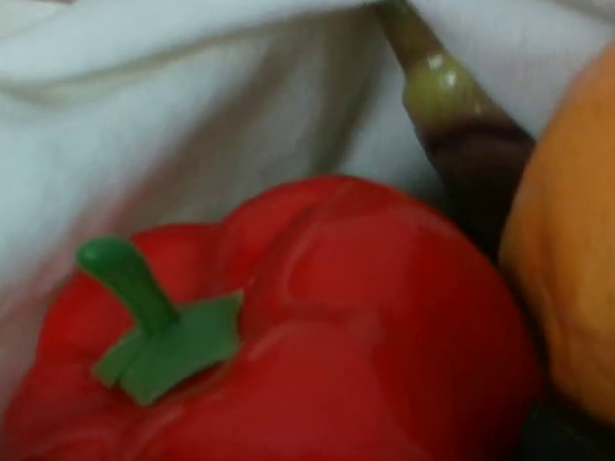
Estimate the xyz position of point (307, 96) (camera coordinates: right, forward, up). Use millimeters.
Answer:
(0, 157, 23)

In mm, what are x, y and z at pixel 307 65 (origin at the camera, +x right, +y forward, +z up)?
(0, 154, 28)

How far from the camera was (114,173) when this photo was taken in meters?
0.14

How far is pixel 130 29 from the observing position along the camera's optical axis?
0.14 meters

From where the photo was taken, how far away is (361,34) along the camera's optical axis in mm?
157

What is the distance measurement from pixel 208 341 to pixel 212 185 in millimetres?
54

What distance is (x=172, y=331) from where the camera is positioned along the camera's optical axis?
4.24 inches

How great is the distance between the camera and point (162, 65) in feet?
0.48

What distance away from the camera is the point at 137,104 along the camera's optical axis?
144mm

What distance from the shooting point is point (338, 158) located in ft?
0.54

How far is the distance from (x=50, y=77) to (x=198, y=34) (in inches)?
0.98

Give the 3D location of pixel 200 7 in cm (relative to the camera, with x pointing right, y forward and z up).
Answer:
(-1.7, 14.4, 3.5)

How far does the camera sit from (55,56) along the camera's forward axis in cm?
14.3

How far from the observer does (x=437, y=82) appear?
0.15 metres
